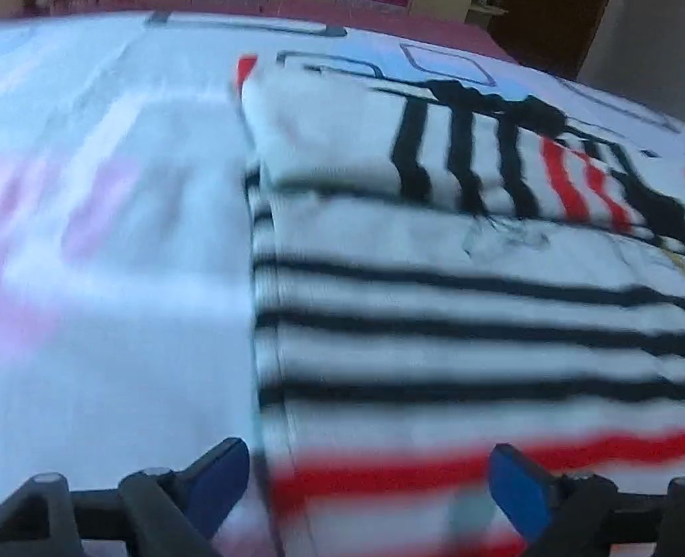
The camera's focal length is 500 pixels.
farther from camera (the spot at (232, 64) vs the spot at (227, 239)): spot at (232, 64)
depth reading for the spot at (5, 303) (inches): 7
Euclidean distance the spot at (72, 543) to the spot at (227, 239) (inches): 7
